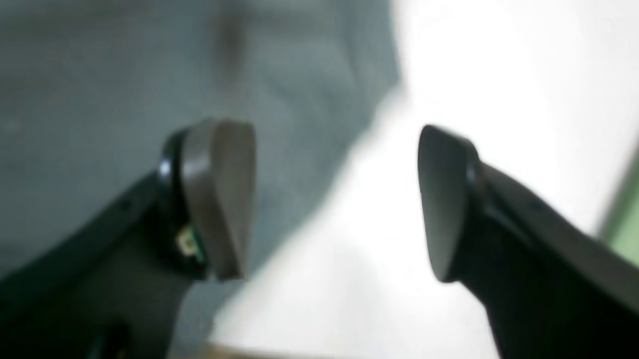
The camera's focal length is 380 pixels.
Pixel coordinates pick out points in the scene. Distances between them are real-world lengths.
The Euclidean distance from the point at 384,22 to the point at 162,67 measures 4.1 inches.
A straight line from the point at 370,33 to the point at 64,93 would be 5.4 inches long.
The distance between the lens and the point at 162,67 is 6.5 inches.
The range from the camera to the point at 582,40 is 7.9 inches.
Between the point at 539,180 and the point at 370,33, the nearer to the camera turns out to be the point at 370,33.
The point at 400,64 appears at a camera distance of 7.3 inches.
